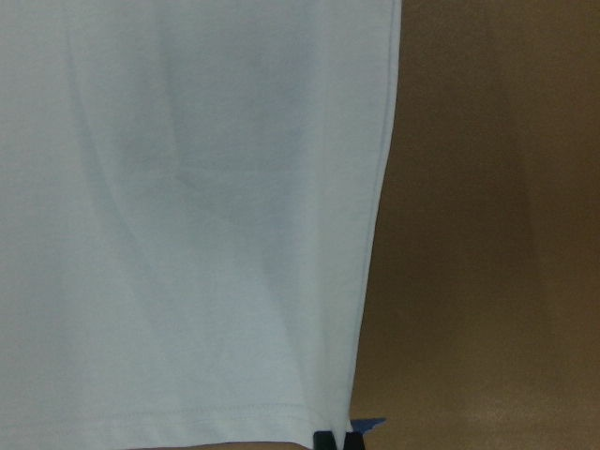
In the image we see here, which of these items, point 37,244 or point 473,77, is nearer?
point 473,77

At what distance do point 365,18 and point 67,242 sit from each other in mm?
200

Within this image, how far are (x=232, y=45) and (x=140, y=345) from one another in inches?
6.63

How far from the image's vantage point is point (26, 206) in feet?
0.806

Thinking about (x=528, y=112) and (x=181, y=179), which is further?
(x=181, y=179)

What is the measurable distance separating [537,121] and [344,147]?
0.093m

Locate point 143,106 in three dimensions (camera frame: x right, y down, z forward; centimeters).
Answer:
(-8.5, -6.3, 23.3)

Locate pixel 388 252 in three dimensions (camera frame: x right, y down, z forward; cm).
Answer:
(4.4, 1.5, 21.9)

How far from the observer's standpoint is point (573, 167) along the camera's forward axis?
20.5cm

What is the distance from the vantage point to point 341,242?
0.710ft

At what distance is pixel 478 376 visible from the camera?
21.4 cm

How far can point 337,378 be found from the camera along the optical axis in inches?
8.20

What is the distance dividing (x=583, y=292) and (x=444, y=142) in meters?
0.097

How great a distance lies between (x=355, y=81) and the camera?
0.717 feet

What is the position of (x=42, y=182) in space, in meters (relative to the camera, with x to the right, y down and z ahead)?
(-0.146, -0.023, 0.244)

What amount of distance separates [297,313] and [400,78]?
12.9cm

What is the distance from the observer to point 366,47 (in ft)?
0.713

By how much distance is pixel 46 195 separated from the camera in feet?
0.799

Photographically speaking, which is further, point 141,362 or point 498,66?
point 141,362

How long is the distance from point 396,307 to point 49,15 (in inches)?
9.74

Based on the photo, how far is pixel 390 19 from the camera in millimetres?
215
